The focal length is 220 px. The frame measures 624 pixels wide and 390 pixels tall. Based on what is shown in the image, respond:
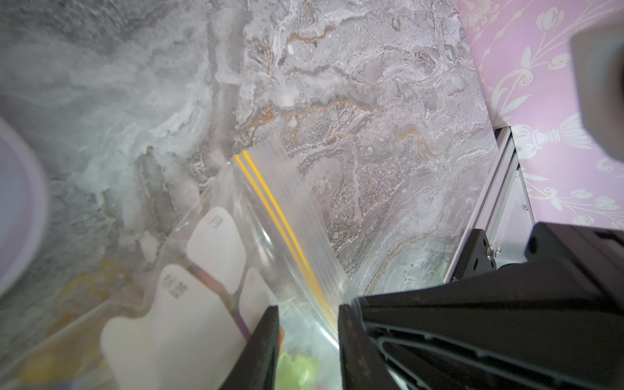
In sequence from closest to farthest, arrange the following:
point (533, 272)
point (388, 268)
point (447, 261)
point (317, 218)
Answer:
point (533, 272) < point (317, 218) < point (388, 268) < point (447, 261)

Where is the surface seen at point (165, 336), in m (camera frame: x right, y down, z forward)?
(-0.043, 0.041, 0.066)

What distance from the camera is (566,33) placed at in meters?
0.277

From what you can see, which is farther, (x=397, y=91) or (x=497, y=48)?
(x=497, y=48)

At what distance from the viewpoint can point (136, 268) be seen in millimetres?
89

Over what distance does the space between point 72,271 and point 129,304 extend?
2.2cm

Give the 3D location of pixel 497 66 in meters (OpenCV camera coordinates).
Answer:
(0.290, -0.180, 0.337)

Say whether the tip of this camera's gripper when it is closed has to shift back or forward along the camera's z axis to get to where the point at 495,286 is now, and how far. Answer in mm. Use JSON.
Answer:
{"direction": "back", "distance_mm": 18}

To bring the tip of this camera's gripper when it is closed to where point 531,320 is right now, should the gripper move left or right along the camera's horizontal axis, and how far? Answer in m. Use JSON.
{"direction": "right", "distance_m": 0.065}

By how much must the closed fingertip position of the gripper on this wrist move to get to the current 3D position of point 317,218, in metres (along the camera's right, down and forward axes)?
(0.005, -0.034, 0.044)

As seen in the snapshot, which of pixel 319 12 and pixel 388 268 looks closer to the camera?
pixel 319 12

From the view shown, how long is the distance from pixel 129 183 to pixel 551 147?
1.771 ft

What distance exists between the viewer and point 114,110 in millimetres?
87

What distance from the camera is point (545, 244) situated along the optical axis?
0.302 ft

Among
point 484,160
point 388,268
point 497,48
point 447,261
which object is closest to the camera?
point 388,268

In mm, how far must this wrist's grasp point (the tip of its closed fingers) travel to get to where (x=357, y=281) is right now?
73

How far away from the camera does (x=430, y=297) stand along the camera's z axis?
8.4cm

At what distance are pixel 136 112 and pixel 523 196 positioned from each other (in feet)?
1.802

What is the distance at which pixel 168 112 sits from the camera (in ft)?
0.321

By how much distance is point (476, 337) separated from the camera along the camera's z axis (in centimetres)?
6.7

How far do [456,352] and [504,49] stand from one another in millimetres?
422

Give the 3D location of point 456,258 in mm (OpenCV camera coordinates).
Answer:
(166, 70, 246)

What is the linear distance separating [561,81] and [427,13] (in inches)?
9.42

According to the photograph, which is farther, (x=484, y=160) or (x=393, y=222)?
(x=484, y=160)

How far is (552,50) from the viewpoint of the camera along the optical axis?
0.292m

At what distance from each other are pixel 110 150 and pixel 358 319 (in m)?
0.118

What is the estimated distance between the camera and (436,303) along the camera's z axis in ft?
0.265
